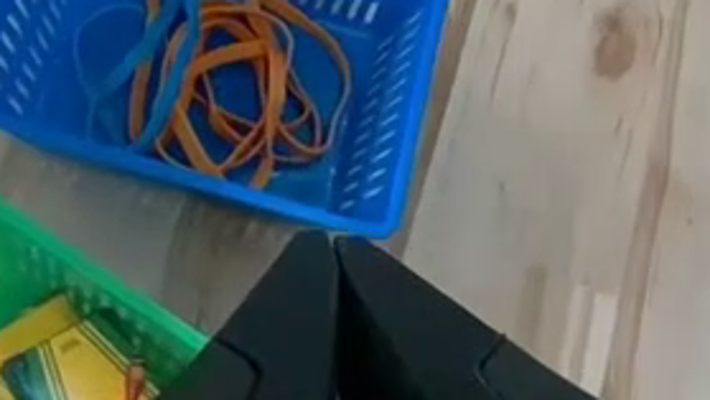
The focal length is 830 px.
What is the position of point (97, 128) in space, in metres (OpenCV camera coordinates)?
(-0.100, -0.027, 0.309)

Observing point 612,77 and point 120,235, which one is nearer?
point 120,235

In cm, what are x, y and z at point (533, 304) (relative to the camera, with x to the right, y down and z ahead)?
(6.9, 4.1, 34.0)

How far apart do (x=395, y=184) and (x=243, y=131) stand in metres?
0.076

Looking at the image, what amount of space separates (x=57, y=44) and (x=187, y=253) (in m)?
0.098

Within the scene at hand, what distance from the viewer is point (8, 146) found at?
1.004ft

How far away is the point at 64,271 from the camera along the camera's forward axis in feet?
0.837

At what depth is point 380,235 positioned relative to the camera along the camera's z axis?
0.271 m

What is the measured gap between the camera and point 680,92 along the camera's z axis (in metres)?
0.379

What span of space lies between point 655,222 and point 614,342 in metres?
0.055

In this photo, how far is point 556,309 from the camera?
0.342m

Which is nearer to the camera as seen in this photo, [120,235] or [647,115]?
[120,235]

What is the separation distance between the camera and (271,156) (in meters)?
0.312

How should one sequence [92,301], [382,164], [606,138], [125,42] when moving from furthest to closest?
[606,138]
[125,42]
[382,164]
[92,301]

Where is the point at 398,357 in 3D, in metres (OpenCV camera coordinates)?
(0.003, 0.014, 0.075)

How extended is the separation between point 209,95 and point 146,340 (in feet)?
0.333

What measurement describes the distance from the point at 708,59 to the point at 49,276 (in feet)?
0.980

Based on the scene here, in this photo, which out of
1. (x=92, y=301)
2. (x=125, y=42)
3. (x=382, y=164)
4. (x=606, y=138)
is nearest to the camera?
(x=92, y=301)

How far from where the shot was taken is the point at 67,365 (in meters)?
0.248

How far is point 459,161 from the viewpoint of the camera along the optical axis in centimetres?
34.8

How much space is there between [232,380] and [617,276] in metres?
0.306

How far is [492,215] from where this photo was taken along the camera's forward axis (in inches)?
13.60

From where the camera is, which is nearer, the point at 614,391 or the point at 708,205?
the point at 614,391
